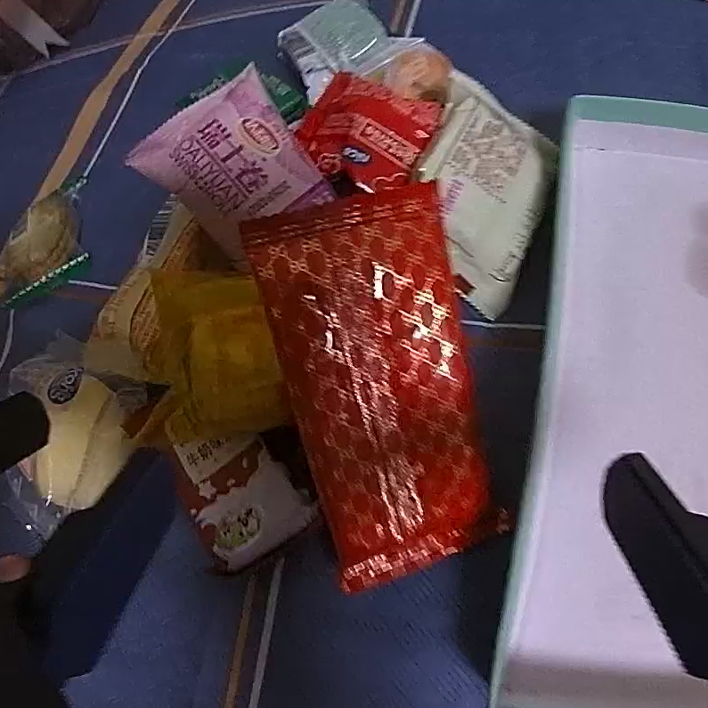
The true width of the red packet near (353, 278) is 5.3 centimetres.
From the look of it, the red packet near (353, 278) is 15.3 centimetres from the camera.
